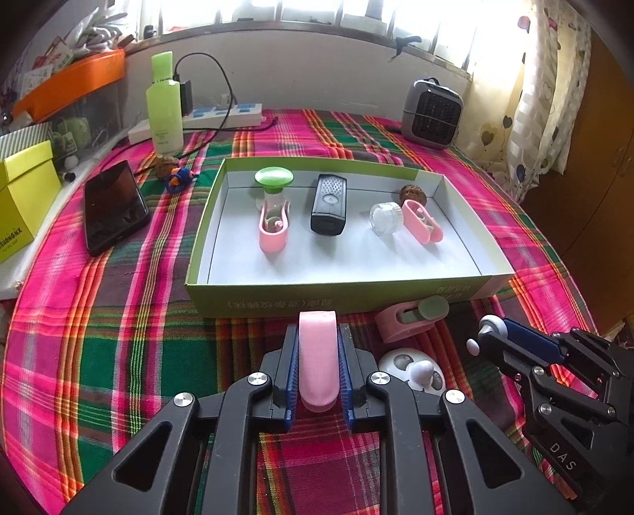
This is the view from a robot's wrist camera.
Q1. Is the green bottle at (165, 107) set back farther from the camera than point (173, 229)?
a: Yes b: No
A1. a: Yes

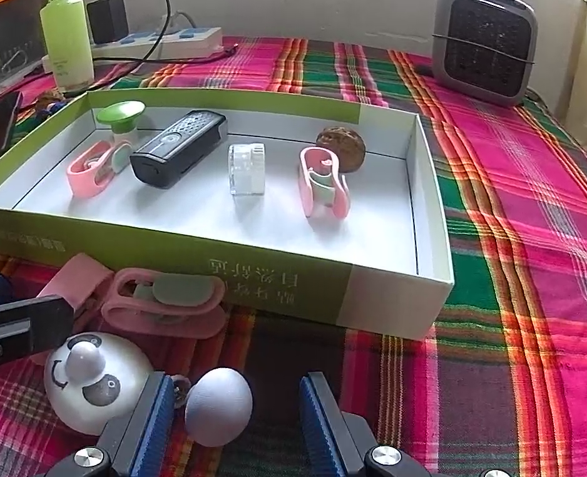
Q2. Is the white panda toy at (94, 383) set back farther from the camera than point (499, 373)?
a: Yes b: No
A2. b: No

